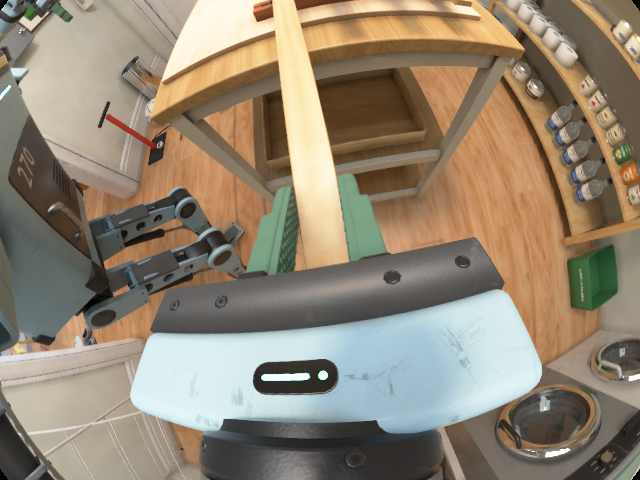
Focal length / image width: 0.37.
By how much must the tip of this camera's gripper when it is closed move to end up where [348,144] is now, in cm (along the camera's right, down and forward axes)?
(8.0, -23.4, 46.7)

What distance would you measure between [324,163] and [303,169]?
0.014m

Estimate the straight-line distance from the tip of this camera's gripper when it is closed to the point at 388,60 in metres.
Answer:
0.299

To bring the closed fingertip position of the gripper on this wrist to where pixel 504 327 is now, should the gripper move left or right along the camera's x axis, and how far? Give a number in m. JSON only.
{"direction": "right", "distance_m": 0.042}

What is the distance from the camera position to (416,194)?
986 millimetres

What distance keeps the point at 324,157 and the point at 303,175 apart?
1.8cm

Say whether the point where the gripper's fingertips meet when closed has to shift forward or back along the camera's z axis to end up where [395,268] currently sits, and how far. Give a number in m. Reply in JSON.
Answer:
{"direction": "back", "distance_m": 0.088}

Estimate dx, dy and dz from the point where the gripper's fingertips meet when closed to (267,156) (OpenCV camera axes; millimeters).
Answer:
(-153, -216, 506)

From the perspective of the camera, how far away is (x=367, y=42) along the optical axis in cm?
23.4

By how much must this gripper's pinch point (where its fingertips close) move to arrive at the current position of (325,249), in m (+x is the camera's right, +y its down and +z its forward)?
(0.005, 0.035, -0.011)

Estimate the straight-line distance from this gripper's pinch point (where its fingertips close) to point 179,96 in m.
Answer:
0.314

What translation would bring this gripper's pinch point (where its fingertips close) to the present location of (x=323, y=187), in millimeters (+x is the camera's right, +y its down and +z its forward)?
(4, -3, -5)

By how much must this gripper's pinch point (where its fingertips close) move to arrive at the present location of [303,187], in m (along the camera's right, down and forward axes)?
(-0.009, -0.003, -0.003)

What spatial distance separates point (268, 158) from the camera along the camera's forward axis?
2.175 feet

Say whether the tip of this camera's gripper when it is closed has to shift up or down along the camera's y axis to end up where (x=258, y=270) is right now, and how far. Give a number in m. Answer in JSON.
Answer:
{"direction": "down", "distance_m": 0.042}

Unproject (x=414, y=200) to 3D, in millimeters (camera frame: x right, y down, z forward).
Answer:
(436, -182, 1026)

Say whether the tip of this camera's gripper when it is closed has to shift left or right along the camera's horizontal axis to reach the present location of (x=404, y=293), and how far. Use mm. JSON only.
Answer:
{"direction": "right", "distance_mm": 22}

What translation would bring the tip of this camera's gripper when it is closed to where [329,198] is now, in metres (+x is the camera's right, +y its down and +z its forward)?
(0.007, 0.004, -0.007)

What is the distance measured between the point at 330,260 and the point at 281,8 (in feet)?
0.997

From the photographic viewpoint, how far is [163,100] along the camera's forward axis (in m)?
0.282
